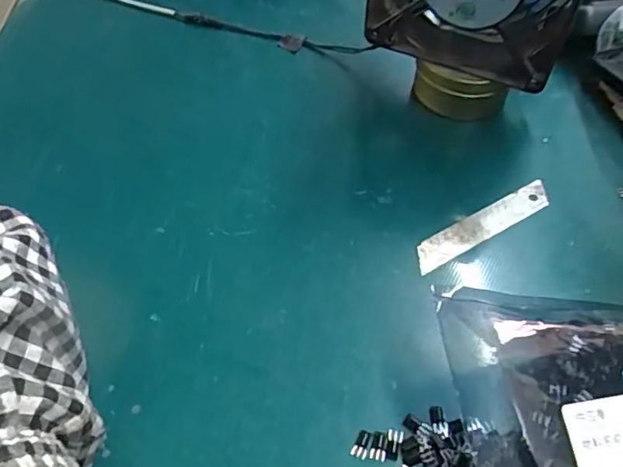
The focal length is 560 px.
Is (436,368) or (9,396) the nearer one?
(9,396)

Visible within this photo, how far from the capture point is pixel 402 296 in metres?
0.293

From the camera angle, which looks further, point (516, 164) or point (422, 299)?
point (516, 164)

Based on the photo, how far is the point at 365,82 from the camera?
407 millimetres

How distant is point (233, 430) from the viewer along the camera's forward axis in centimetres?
25.2

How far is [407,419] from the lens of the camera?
0.252 meters

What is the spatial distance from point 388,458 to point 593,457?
0.271ft

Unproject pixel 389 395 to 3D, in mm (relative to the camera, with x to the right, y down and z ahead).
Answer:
(36, 75, 260)

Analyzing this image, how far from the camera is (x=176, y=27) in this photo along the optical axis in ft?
1.445

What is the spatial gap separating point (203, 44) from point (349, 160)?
0.161 m

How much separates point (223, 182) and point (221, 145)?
37 millimetres

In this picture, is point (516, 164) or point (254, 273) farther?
point (516, 164)

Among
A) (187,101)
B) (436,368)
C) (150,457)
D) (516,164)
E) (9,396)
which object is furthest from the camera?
(187,101)

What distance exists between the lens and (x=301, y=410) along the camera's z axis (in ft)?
0.847

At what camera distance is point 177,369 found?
27.1 centimetres

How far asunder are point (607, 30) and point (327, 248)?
0.245 metres

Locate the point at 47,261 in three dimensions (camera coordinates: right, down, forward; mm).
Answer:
(-118, 13, 251)

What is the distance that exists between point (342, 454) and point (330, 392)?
0.030 metres

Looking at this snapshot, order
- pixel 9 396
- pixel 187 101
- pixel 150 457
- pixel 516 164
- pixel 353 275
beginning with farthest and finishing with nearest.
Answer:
pixel 187 101 > pixel 516 164 > pixel 353 275 > pixel 150 457 > pixel 9 396

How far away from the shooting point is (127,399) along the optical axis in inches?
10.17

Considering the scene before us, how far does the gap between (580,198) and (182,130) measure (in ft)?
0.845

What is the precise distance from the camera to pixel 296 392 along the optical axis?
0.867ft

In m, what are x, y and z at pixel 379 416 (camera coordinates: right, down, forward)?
(0.031, 0.083, 0.254)
